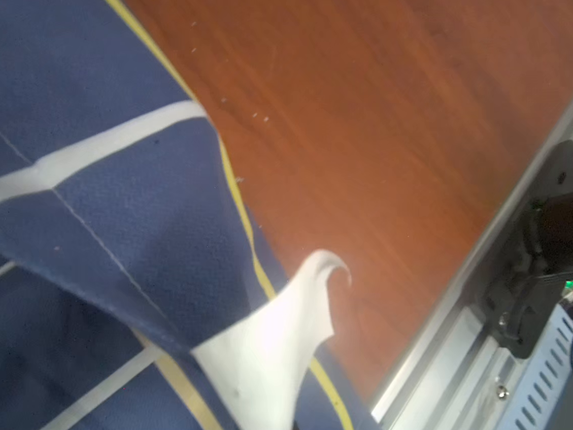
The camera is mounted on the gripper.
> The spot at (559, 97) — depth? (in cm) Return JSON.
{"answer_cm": 35.4}
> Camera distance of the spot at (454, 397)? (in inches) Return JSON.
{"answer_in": 9.5}
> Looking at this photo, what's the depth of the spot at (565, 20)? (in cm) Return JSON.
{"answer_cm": 38.1}
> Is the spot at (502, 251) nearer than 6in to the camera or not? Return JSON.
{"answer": false}
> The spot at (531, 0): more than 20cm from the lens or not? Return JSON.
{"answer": true}
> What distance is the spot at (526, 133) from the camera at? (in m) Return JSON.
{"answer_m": 0.325}
